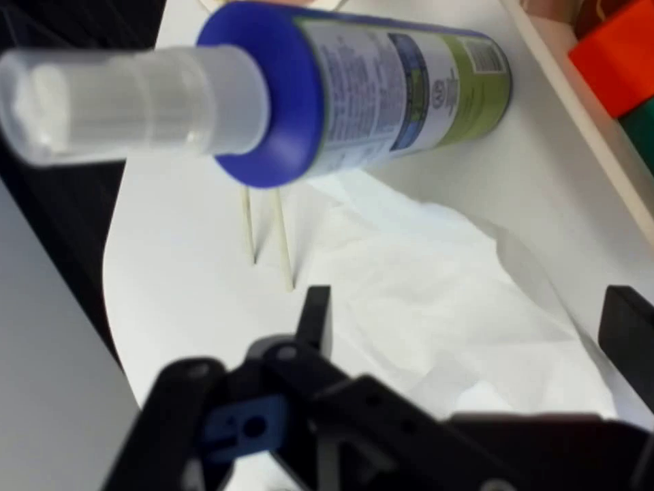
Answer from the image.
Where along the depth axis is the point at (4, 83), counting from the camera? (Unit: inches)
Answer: About 4.0 in from the camera.
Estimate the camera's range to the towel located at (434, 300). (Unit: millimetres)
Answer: Approximately 288 mm.
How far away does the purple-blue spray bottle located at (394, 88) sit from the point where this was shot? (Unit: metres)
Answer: 0.153 m from the camera.
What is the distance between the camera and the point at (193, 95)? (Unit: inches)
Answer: The camera is 4.5 in from the point at (193, 95).
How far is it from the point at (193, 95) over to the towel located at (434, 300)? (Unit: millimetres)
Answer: The distance is about 207 mm.
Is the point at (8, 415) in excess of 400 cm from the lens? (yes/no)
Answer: no
